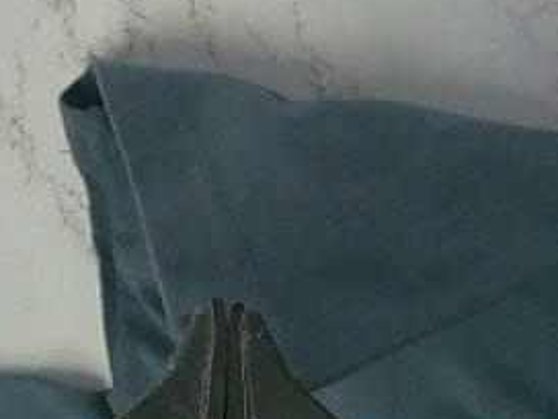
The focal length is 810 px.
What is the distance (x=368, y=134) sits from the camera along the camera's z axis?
8.90 inches

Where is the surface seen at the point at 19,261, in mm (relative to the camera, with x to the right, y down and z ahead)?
(-102, 21, 309)

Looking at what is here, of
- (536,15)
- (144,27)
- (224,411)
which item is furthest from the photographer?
(144,27)

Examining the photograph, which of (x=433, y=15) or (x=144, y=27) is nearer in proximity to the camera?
(x=433, y=15)

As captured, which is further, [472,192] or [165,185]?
[165,185]

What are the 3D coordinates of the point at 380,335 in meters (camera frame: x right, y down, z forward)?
(0.028, 0.035, 0.221)

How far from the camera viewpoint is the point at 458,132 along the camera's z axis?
0.217 meters

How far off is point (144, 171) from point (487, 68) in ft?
0.343

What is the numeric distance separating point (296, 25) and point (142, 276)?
0.098m

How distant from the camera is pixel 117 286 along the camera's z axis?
28.1 cm

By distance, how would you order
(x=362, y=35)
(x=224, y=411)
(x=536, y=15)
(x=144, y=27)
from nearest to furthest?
1. (x=224, y=411)
2. (x=536, y=15)
3. (x=362, y=35)
4. (x=144, y=27)

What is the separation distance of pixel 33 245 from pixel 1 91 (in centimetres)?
6.0

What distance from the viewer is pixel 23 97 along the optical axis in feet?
0.978

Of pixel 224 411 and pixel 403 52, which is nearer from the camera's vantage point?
pixel 224 411

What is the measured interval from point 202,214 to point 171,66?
0.056m

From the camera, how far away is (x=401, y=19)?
0.225 meters

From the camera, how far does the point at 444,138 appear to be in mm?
218

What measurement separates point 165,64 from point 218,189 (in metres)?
0.053

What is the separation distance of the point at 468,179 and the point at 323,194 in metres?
0.040

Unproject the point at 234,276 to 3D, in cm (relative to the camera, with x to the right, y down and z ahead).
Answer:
(-1.3, 1.9, 23.1)

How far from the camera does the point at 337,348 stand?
222 mm

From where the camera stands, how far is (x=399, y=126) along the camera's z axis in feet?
0.732

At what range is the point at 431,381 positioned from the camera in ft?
0.755
